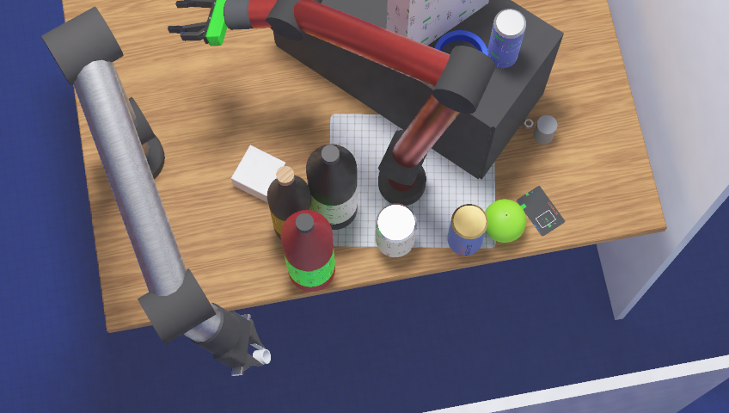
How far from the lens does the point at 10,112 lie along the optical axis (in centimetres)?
349.7

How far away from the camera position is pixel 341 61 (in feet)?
8.203

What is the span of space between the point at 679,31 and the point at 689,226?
38.6cm

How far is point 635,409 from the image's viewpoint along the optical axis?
258.5cm

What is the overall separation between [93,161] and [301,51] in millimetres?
448

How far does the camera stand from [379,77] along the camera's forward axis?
2.448m

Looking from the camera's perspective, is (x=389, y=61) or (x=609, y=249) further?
(x=609, y=249)

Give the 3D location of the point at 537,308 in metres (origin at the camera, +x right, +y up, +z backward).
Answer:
(0.425, -0.250, -3.348)

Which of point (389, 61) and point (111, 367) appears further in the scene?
point (111, 367)

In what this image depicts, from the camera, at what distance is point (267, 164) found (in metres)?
2.546

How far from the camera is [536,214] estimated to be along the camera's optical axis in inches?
100.93

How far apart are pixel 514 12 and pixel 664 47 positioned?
1.407 ft

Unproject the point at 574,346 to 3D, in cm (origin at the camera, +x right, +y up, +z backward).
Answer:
(51.2, -34.0, -332.1)

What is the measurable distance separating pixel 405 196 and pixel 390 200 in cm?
2.9

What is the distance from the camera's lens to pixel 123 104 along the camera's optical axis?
79.23 inches

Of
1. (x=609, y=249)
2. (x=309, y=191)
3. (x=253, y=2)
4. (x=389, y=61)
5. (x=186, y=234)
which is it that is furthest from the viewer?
(x=609, y=249)

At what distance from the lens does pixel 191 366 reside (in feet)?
10.849
